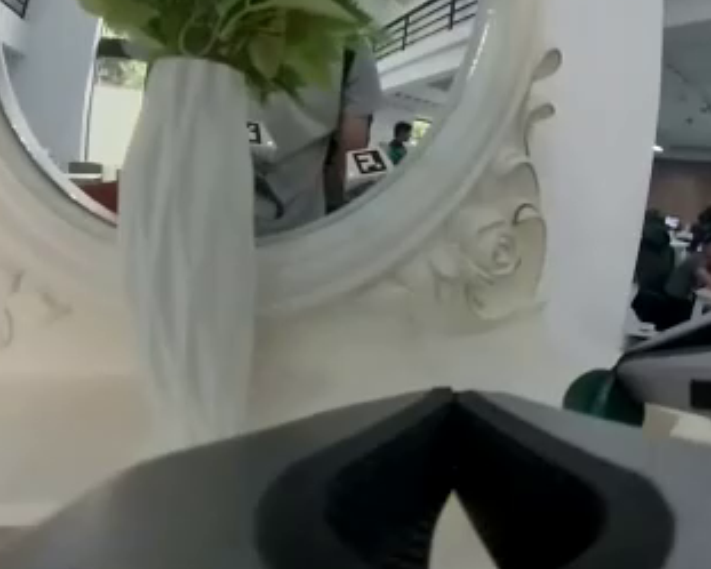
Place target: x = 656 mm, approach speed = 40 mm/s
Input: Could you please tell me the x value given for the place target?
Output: 656 mm
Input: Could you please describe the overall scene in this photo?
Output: A gripper's dark jaws are in the foreground, facing a cream surface with an ornate, carved mirror frame. A white vase with green leaves stands in front of the mirror, which reflects a person in a grey top. On the right, a dark green rounded object is close by, and people can be seen in a room in the background.
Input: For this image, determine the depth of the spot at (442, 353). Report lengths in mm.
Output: 337 mm.
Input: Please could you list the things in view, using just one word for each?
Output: Vase, leaves, mirror, gripper, people, railing
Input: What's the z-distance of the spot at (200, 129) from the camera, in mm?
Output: 151 mm.
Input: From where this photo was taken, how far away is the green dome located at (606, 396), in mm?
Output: 170 mm.
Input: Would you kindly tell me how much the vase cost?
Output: Sorry, the photo can't show that.
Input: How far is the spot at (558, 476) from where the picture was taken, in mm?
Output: 61 mm.
